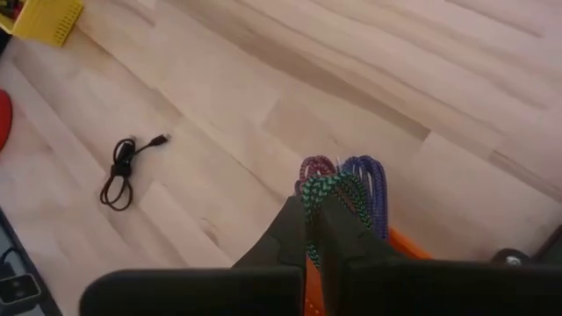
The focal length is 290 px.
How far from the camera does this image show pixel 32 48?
0.53 m

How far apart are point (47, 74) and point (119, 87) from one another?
193 mm

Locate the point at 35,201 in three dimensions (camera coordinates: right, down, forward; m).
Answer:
(-0.399, 0.069, 0.463)

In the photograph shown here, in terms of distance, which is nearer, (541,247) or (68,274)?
(541,247)

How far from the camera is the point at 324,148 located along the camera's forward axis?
0.30 m

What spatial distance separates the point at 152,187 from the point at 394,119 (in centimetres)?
30.6

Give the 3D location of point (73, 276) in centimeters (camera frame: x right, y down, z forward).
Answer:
(-29.5, 16.8, 40.5)

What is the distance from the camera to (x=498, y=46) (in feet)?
0.83

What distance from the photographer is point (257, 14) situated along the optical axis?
353mm

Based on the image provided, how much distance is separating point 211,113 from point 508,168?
1.017ft

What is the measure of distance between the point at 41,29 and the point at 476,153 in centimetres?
62.2

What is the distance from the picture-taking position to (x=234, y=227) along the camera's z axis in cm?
32.2

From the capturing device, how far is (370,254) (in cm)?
6.4

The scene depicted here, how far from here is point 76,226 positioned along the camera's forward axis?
0.42 meters

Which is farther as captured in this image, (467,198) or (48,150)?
(48,150)

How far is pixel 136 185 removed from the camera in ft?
1.27

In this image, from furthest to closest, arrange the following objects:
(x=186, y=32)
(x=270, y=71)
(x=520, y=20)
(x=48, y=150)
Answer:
(x=48, y=150)
(x=186, y=32)
(x=270, y=71)
(x=520, y=20)

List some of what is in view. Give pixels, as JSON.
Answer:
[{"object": "green braided cable", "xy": [329, 190]}]
